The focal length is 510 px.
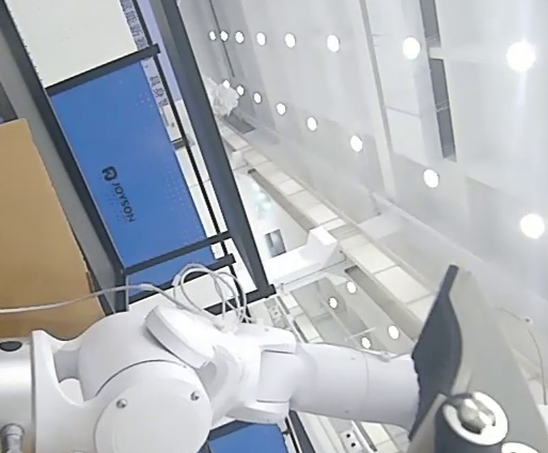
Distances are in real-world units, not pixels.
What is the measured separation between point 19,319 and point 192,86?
0.64 m

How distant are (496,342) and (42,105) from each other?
4.107 ft

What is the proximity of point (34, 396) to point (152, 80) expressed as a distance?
2.79 metres

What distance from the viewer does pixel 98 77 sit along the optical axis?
271.6 cm

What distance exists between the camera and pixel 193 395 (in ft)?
0.99

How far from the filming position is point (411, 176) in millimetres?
6898

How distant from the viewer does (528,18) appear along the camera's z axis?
4.86 m

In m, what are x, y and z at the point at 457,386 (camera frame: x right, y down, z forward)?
(0.032, 0.028, 0.094)

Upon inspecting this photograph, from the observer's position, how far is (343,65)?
707.7 centimetres

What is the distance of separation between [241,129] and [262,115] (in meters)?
0.41

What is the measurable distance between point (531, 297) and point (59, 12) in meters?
5.52

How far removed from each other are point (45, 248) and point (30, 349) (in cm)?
16.8

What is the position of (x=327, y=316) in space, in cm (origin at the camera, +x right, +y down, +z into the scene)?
(73.7, 126.6, 730.1)

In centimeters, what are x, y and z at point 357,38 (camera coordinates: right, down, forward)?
(101.2, -230.5, 657.7)

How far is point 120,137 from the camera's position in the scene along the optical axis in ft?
9.32

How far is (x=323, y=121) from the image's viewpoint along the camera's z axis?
792.0cm

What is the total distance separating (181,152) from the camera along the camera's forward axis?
10.140 feet

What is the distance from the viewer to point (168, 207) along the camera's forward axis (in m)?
3.02
